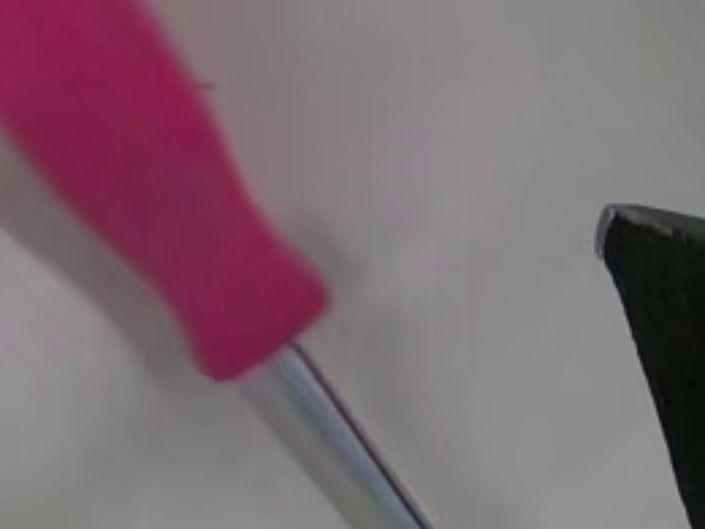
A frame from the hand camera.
The distance from the camera to pixel x=378, y=503 is 159 millimeters.
The range from the camera to the pink screwdriver located at x=28, y=50 is 100 millimeters.
The depth of pixel x=104, y=413 is 137 millimeters.
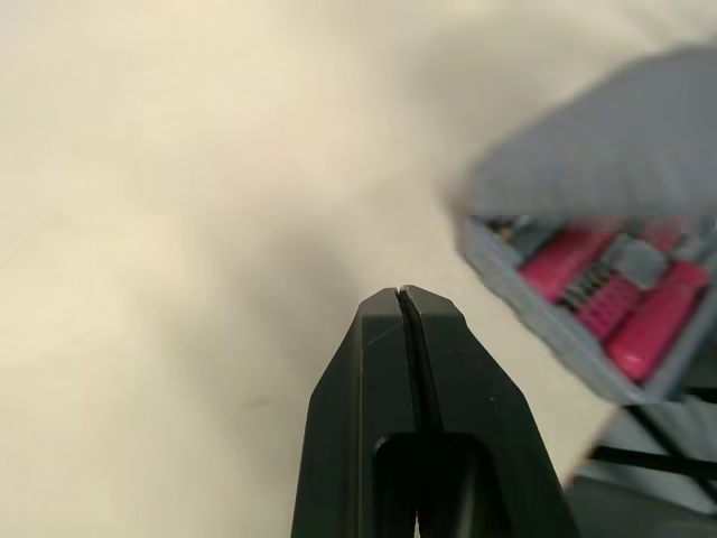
The distance from the camera to pixel x=518, y=315 is 213 millimeters.
The range from the camera to pixel x=472, y=231 is 212 millimeters.
The depth of pixel x=452, y=256 is 216 millimeters.
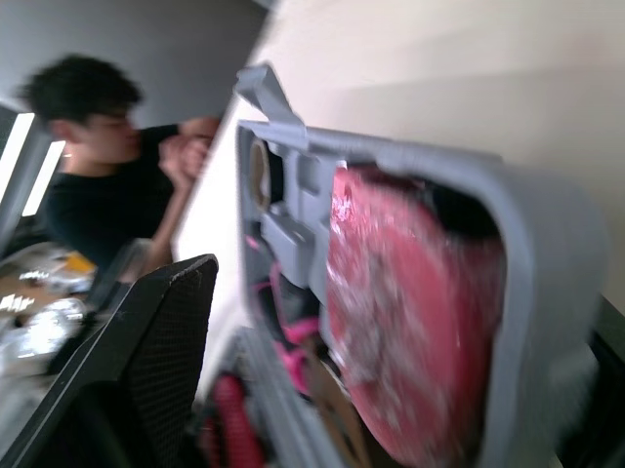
The distance from the camera to pixel x=344, y=371 is 100 millimeters.
The range from the camera to pixel x=179, y=377 is 74 millimeters.
The depth of pixel x=436, y=289 is 61 millimeters.
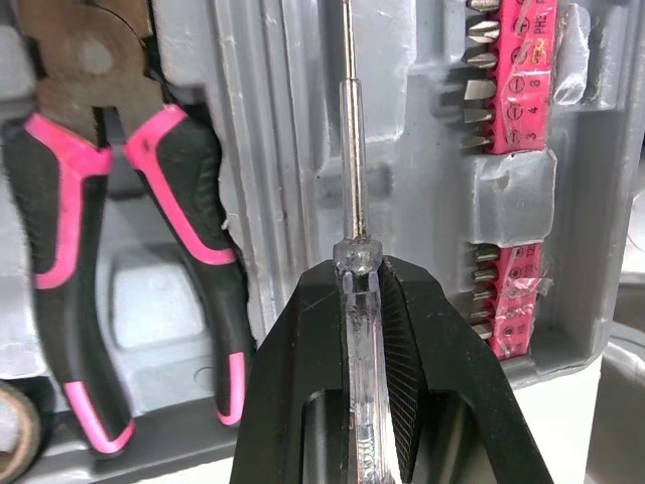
The distance from the camera to pixel x=245, y=245 is 115 millimeters.
The range from the camera to pixel x=59, y=28 is 89 millimeters.
The depth of the screwdriver located at x=350, y=151 is 100 millimeters.
